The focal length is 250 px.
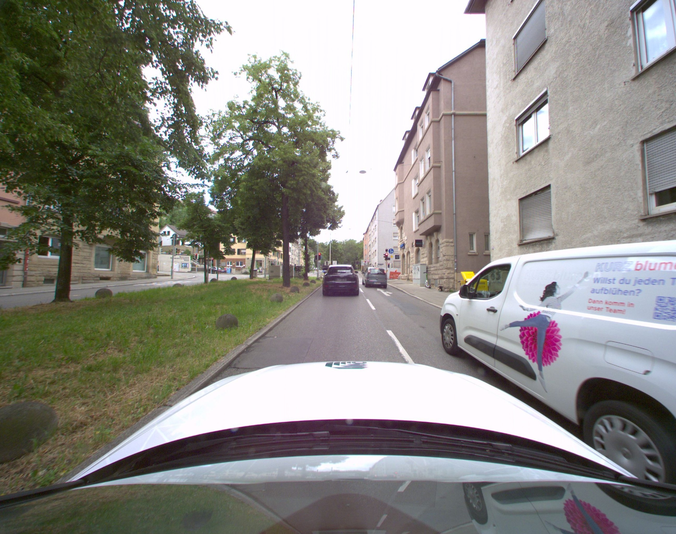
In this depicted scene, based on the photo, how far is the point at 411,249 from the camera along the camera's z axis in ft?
82.8

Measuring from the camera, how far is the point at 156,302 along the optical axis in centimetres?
832

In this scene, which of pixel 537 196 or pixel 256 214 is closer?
pixel 537 196

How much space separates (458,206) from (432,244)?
391 cm

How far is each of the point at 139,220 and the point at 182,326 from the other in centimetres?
577

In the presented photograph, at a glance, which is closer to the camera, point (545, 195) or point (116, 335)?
point (116, 335)

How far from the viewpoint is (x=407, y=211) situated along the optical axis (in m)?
26.7

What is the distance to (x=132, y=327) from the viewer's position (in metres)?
5.02

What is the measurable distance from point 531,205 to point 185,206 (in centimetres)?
1259

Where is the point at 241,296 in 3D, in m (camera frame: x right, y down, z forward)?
(-3.86, 1.17, 9.69)

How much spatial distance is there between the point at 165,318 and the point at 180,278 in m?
22.6

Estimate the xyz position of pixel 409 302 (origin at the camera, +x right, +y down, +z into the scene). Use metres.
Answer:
(3.10, 1.70, 11.78)

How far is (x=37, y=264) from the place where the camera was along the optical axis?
15169 millimetres

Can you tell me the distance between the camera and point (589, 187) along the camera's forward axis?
675 cm

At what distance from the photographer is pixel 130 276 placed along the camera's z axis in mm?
21749

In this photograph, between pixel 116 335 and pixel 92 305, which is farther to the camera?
pixel 92 305

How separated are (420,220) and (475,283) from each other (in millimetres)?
17415

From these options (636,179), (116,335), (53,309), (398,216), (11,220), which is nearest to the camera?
(116,335)

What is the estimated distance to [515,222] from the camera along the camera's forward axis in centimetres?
968

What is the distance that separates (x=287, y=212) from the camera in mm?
15236

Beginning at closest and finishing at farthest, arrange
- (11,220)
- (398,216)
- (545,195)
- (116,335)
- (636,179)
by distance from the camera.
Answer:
(116,335) < (636,179) < (545,195) < (11,220) < (398,216)

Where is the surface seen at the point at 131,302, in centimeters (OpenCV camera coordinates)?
(-684, 117, 821)

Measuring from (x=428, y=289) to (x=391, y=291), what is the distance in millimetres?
2800
